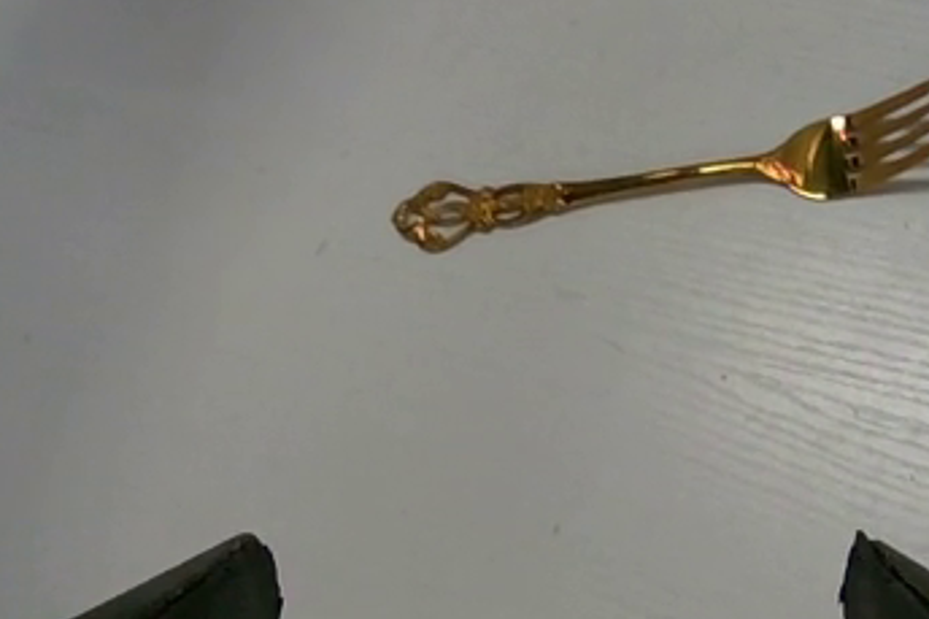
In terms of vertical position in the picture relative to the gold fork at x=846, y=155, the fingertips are further down.
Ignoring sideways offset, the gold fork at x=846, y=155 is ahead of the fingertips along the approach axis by 20 centimeters.
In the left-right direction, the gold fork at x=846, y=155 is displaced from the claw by 8 centimeters to the right.
